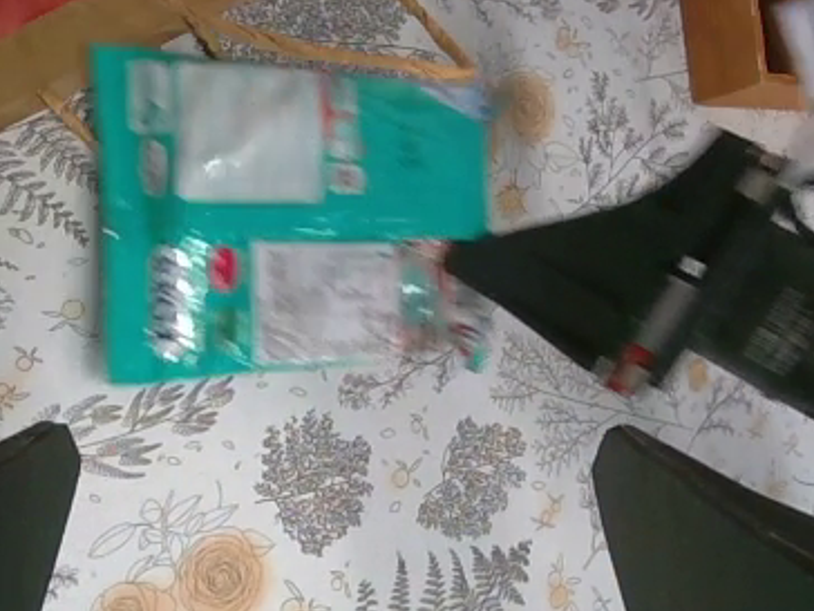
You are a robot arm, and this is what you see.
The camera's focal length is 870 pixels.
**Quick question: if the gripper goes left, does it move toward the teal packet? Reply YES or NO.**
YES

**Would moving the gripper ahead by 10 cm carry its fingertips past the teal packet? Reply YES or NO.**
NO

